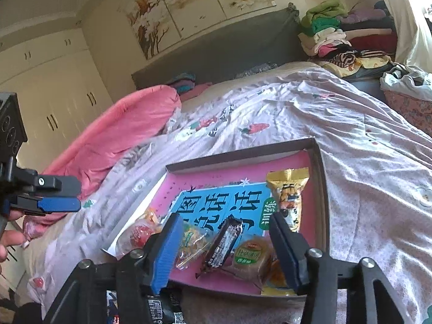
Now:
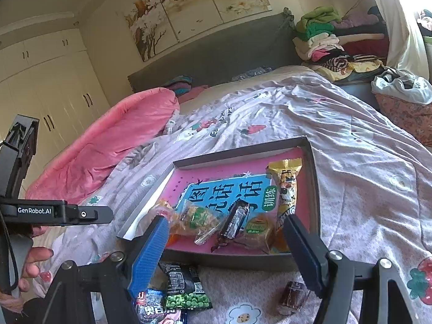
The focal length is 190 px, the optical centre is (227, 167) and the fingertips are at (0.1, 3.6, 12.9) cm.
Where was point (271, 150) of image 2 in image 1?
[274, 153]
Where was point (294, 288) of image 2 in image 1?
out of view
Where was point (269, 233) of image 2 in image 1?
[263, 265]
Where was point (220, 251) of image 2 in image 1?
[205, 280]
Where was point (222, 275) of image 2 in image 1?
[206, 305]
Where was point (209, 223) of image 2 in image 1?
[194, 244]
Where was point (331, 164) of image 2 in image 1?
[343, 171]
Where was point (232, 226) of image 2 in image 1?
[220, 250]
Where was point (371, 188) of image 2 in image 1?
[390, 203]
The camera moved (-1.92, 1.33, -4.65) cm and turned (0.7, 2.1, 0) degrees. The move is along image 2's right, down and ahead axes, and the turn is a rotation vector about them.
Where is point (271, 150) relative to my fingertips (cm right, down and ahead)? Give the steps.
Same point in image 1: (274, 153)
Lens distortion: small
Corrected for the turn = (274, 153) rotated by (-0.7, -2.1, 0) degrees = (267, 155)
Shift in y = 155 − 150 = 5 px, too small to triangulate
Depth ≈ 34.9 cm
Right of the camera ≈ 8.4 cm
Down from the camera ≈ -3.2 cm
From the fingertips = (right, down, depth) − fingertips = (8.4, -3.2, 34.9) − (0.1, 3.6, 12.9) = (8.3, -6.8, 22.0) cm
Is that point where the fingertips would close? no
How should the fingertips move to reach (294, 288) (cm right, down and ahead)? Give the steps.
Same point in image 1: out of view, so can't triangulate
Depth ≈ 14.5 cm
Right of the camera ≈ 6.4 cm
Down from the camera ≈ 11.5 cm
From the fingertips = (right, down, depth) − fingertips = (6.4, 11.5, 14.5) − (0.1, 3.6, 12.9) = (6.3, 7.9, 1.6) cm
Is that point where the fingertips would close? no
